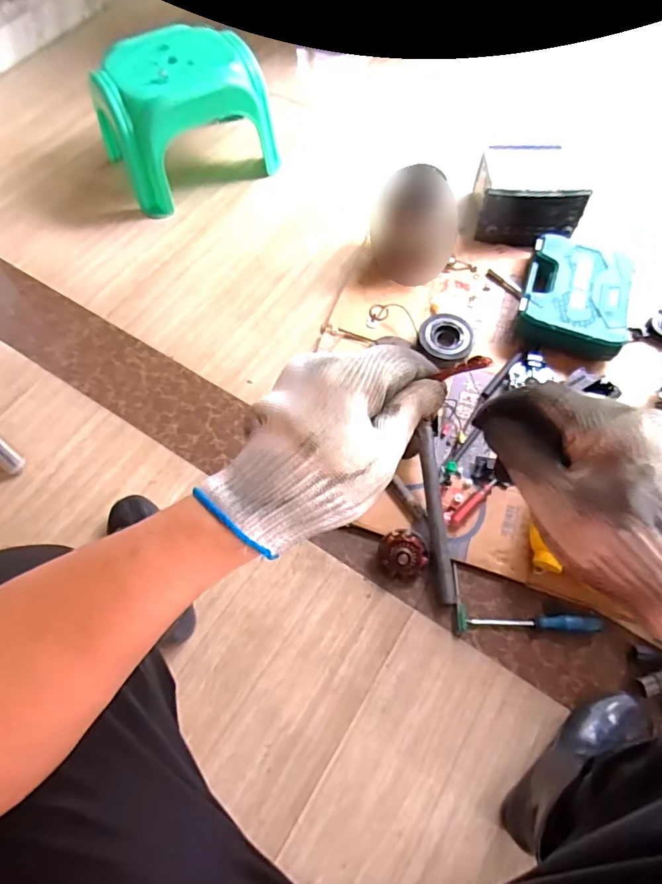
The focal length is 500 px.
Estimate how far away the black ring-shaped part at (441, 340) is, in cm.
94.3
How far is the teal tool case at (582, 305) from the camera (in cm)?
96.7
